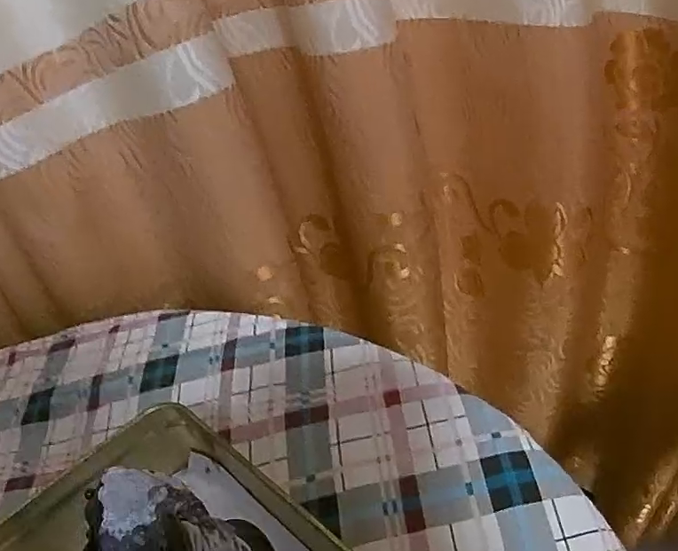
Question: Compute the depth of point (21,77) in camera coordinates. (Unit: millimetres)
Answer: 286

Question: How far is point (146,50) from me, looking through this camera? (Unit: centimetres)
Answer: 27.0

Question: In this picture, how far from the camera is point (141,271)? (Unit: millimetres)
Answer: 369

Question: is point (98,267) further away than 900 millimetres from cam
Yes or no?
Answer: No.

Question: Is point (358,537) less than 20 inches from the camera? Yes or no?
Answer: Yes.

